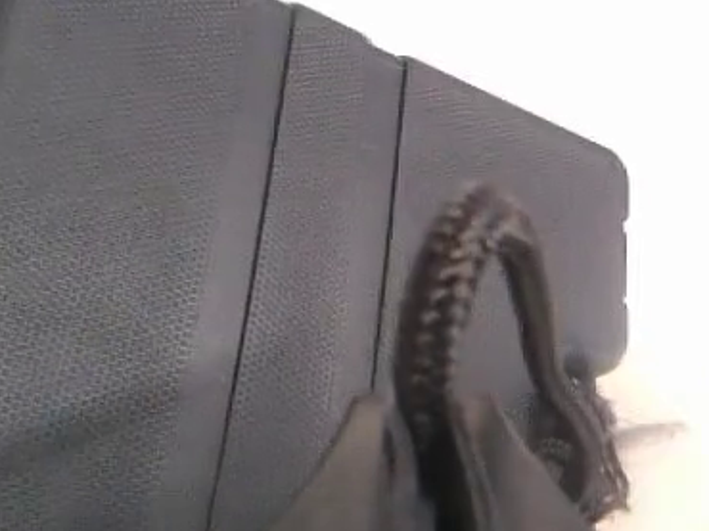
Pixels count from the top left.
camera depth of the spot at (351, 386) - 0.240 m
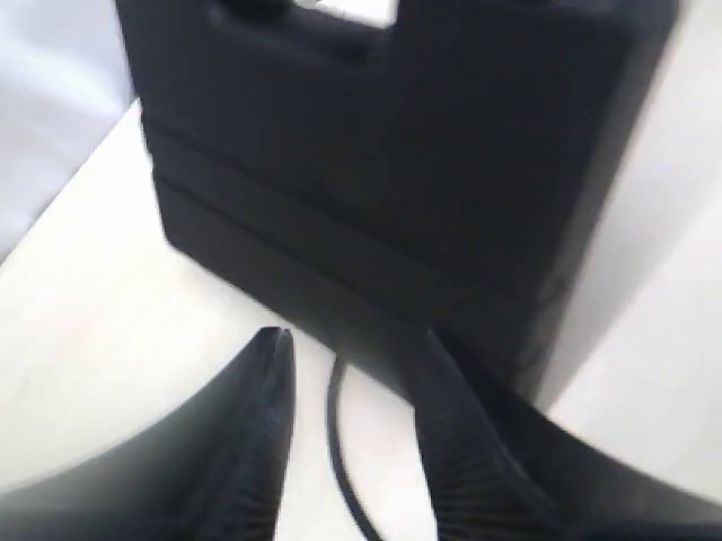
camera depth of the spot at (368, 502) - 0.323 m
